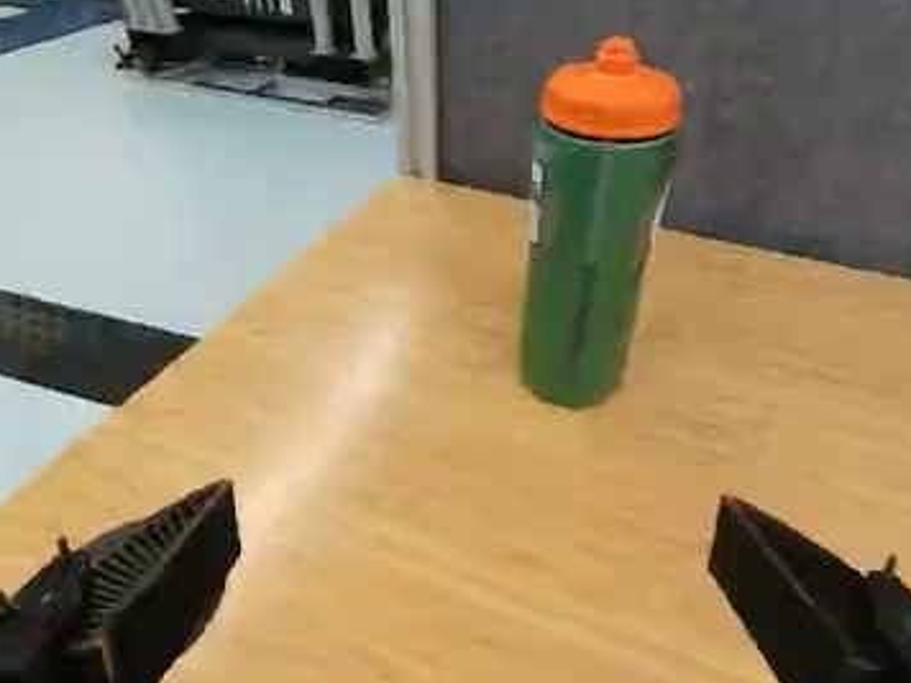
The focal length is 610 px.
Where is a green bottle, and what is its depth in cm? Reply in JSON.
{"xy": [607, 139], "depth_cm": 29.8}
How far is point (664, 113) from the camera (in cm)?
29.7
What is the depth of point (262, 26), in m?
2.608
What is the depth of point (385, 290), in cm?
52.4
